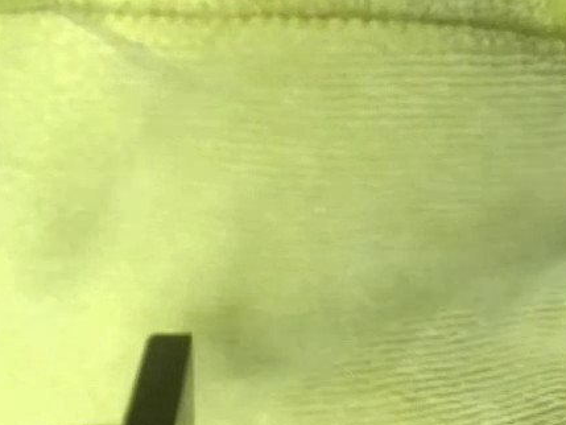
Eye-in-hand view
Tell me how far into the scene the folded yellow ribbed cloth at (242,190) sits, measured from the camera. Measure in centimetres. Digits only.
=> 17.3
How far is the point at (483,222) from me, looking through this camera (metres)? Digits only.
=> 0.178
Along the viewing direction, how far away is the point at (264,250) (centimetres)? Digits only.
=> 17.6
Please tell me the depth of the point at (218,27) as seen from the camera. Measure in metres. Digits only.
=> 0.163
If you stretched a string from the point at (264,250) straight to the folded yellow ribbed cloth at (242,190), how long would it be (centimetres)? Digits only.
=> 1.2
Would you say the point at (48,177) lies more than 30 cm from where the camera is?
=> no
